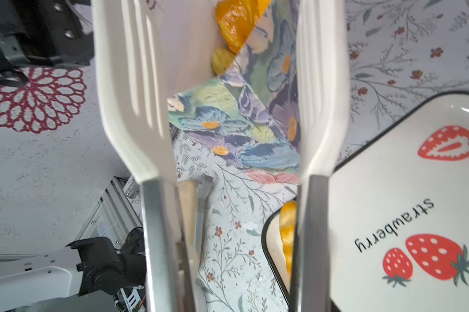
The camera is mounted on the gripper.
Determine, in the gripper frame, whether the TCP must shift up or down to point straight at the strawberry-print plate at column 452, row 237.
down
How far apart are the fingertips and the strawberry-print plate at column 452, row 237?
30.9 centimeters
